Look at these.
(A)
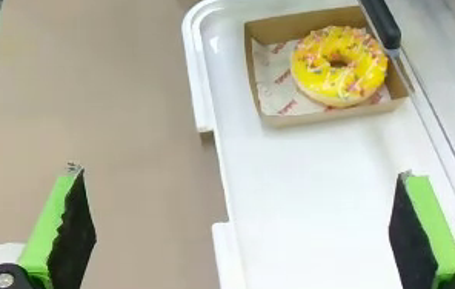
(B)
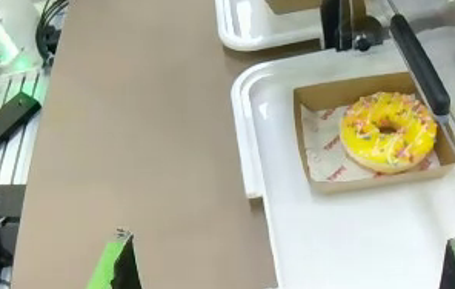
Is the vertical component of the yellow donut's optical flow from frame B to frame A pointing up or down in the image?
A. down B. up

B. up

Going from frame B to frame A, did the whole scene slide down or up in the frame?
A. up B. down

A. up

